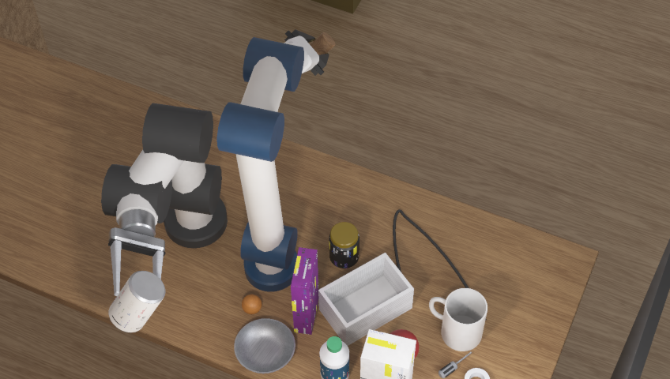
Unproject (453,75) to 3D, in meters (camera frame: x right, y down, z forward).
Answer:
(0.392, -0.379, 3.850)

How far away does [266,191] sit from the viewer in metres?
2.207

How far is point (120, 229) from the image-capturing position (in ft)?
7.484

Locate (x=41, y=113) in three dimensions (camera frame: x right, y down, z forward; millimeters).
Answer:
(-707, -184, 2793)

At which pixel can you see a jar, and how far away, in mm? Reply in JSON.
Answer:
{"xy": [344, 245], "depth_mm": 2457}

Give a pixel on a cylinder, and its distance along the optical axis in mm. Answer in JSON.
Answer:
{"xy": [323, 43], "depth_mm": 2507}

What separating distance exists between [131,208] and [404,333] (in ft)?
1.991

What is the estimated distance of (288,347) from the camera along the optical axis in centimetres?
240.9

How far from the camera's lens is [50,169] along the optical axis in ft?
8.847

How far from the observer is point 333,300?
246.6cm

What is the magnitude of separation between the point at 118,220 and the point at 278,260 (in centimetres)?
33.8

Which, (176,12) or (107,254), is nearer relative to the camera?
(107,254)

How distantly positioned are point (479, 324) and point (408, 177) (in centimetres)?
131.2

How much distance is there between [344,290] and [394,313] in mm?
118

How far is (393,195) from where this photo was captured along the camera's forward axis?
2646 millimetres

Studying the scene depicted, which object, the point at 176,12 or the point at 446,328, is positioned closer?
the point at 446,328

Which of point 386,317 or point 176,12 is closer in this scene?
point 386,317

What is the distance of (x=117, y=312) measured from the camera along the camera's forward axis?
2.192 meters

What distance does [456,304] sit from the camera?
2.419 meters
